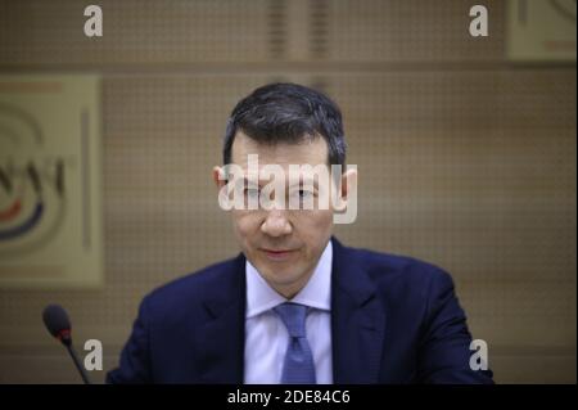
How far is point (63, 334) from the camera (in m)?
4.611
